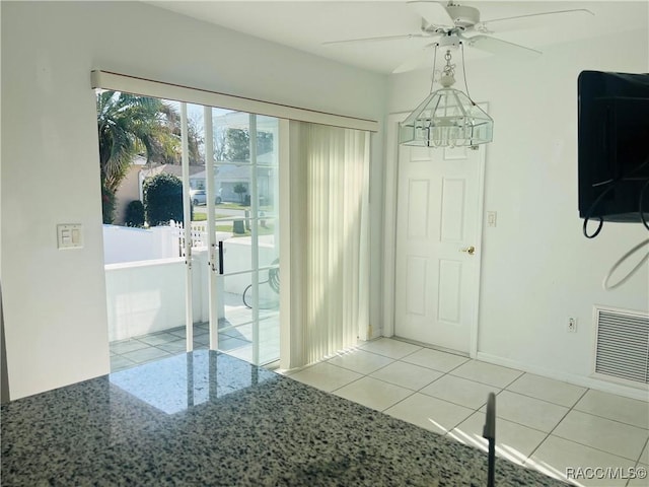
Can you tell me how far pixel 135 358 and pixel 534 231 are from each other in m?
3.35

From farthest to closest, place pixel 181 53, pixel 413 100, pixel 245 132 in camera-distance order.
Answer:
1. pixel 413 100
2. pixel 245 132
3. pixel 181 53

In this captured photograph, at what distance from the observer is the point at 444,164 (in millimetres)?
4055

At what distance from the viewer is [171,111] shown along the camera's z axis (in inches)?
258

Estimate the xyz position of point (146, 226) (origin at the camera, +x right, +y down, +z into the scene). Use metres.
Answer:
(-2.38, -0.22, 6.25)

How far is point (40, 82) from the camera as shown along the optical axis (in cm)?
221

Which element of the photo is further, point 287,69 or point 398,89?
point 398,89

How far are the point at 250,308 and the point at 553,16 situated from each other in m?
2.59

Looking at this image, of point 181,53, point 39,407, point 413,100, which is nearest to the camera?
point 39,407

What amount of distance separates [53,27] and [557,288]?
355 cm

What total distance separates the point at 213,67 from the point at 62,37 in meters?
0.87

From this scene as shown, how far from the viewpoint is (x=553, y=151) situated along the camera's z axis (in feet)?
11.1

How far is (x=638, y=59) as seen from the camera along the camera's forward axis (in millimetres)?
3027

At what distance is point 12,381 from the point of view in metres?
2.21

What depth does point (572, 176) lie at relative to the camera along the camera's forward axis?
332 cm

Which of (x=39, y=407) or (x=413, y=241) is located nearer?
(x=39, y=407)

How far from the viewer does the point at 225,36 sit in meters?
2.97

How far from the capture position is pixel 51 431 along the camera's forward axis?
98 centimetres

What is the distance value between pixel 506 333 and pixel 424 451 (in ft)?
10.2

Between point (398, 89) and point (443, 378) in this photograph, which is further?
point (398, 89)

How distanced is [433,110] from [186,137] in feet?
5.65

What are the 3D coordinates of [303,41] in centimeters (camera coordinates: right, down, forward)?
(-14, -139, 321)

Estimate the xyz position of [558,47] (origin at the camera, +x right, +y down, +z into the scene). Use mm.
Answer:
(1662, -1395, 3320)
